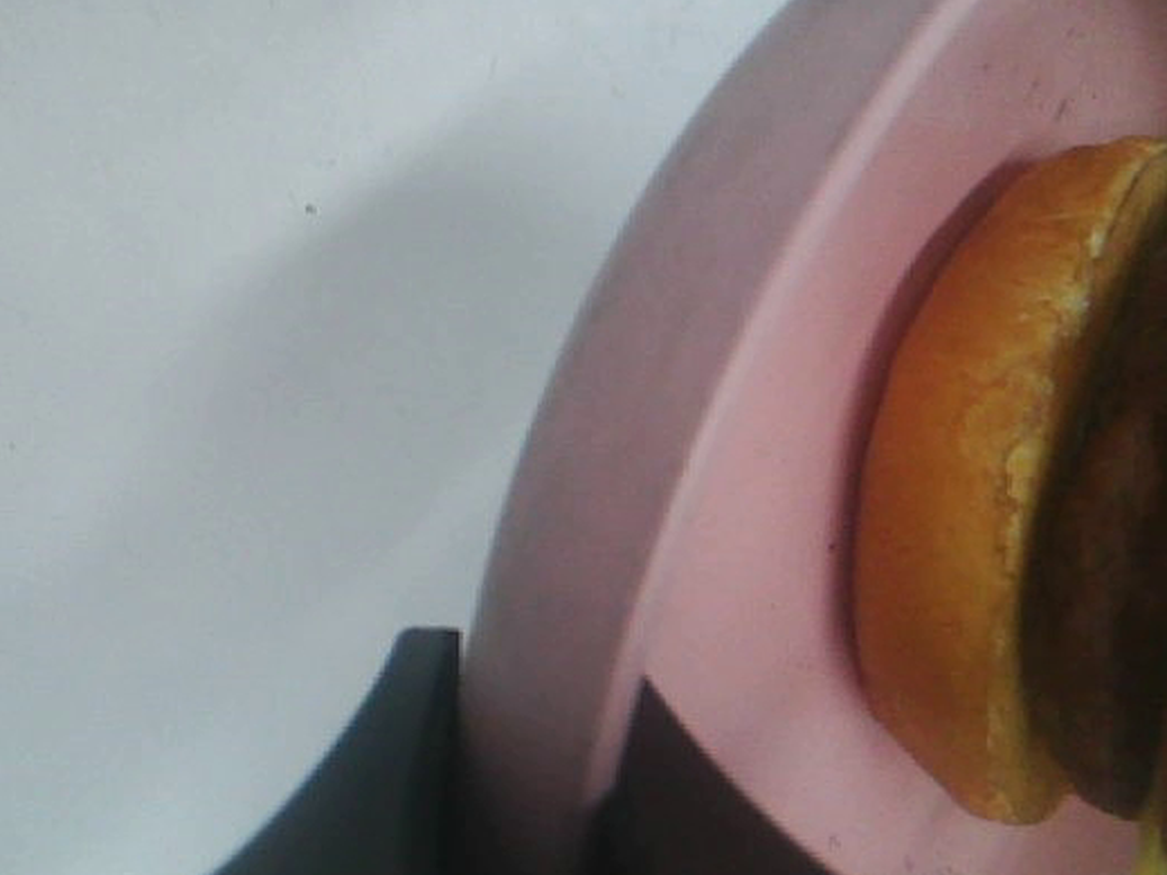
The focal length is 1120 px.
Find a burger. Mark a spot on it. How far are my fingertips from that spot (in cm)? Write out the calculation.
Where the fingertips would meet: pixel (502, 706), depth ≈ 12.0 cm
Burger: pixel (997, 504), depth ≈ 13.4 cm
Ahead = object depth − fingertip depth = 13.4 − 12.0 = 1.4 cm
Right of the fingertips ≈ 5.8 cm
Down from the fingertips ≈ -2.1 cm
Straight-line distance = √(ahead² + right² + down²) = √(1.4² + 5.8² + (-2.1)²) = 6.3 cm
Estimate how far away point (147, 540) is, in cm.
25.9
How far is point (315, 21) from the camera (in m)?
0.27
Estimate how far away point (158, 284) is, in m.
0.25
